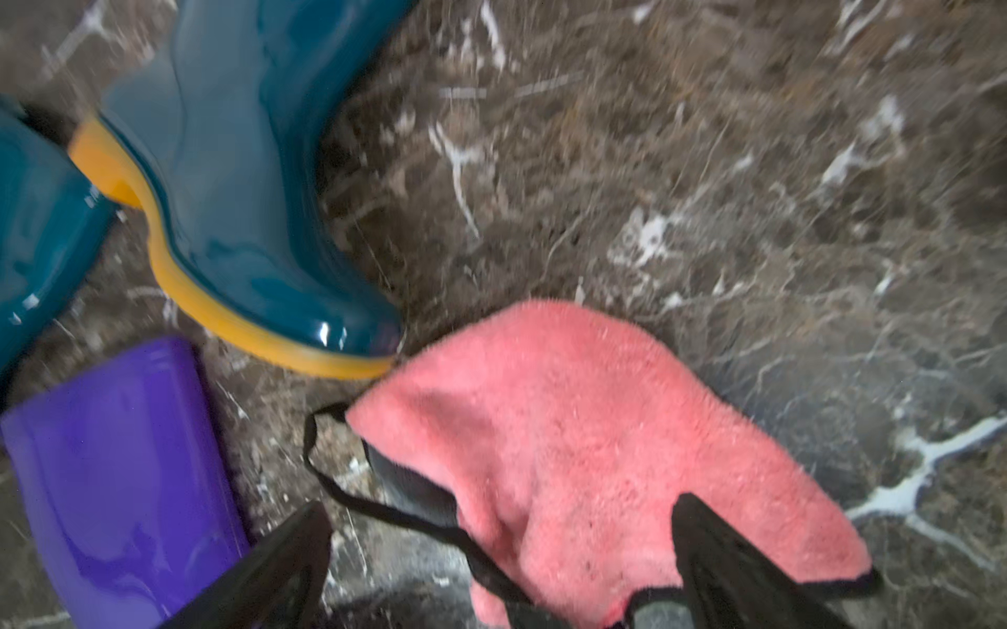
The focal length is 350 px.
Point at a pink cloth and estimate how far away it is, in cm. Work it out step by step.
Pixel: (547, 413)
Endpoints: (520, 585), (706, 387)
Size in pixels = √((706 − 520)² + (585 − 387)²) = 272 px
Actual size ≈ 12.9 cm
Distance = focal length × actual size / size in pixels = 350 × 12.9 / 272 = 16.6 cm
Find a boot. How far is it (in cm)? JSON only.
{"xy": [197, 145], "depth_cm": 17.5}
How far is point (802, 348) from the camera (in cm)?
17.5
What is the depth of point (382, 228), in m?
0.224
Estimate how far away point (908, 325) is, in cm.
16.5
